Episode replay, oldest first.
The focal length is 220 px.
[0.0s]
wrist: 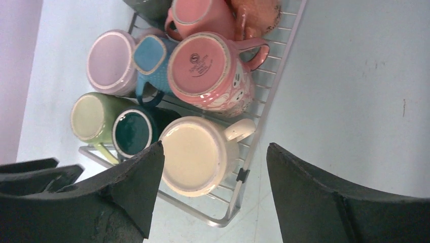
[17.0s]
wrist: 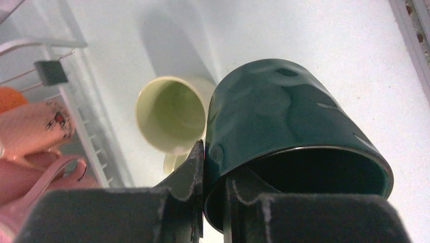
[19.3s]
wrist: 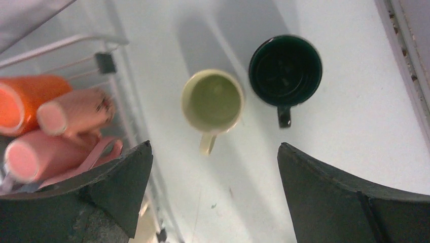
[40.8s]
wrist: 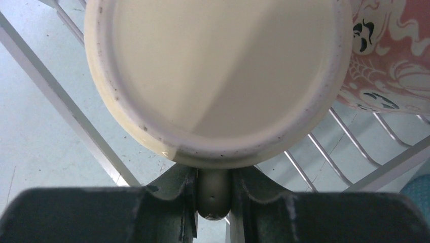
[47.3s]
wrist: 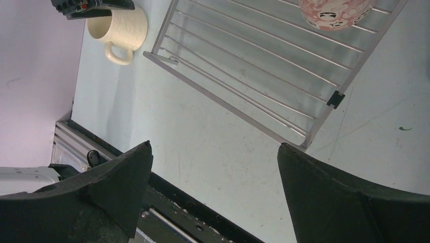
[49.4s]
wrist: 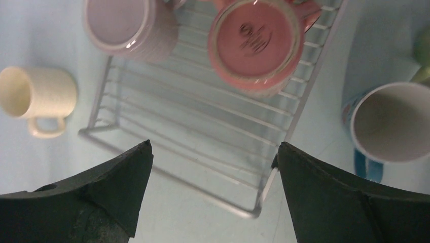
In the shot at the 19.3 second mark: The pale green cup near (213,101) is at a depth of thirty-eight centimetres.
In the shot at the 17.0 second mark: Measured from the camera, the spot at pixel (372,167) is eleven centimetres away.
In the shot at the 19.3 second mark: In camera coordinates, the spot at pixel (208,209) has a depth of forty-three centimetres.
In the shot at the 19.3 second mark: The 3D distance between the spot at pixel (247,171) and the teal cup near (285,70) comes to nineteen centimetres.
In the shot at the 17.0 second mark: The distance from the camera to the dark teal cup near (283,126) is nine centimetres.
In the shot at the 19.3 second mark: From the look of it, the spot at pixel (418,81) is thirty-two centimetres from the camera.
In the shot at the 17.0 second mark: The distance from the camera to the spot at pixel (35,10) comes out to thirty-four centimetres.
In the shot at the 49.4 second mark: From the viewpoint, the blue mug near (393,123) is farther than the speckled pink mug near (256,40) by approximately eight centimetres.
